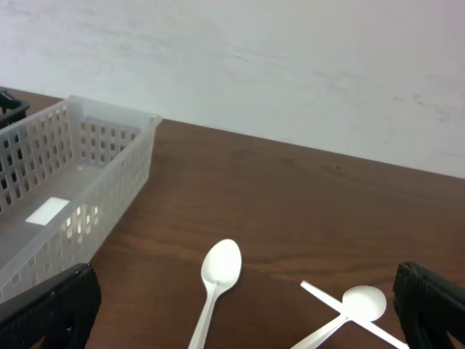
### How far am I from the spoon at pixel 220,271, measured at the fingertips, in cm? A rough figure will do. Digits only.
23

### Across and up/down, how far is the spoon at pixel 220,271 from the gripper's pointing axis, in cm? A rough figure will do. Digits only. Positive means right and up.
[-2, -15]

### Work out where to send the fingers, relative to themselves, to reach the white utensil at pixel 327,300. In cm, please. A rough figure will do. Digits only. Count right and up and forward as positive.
[+9, -17, +16]

